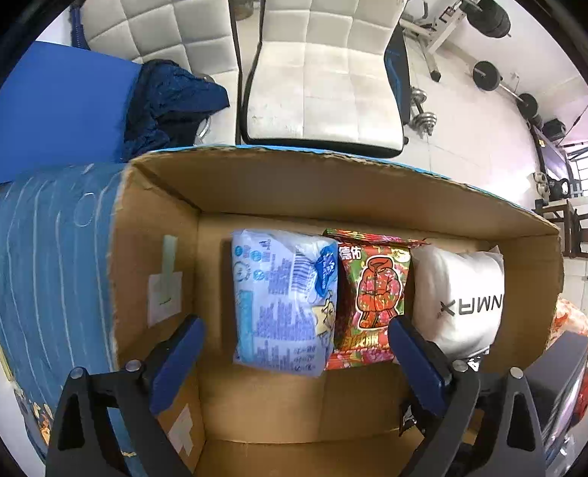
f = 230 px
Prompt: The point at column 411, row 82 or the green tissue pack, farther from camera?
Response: This photo doesn't show any green tissue pack.

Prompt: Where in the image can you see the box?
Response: column 331, row 189

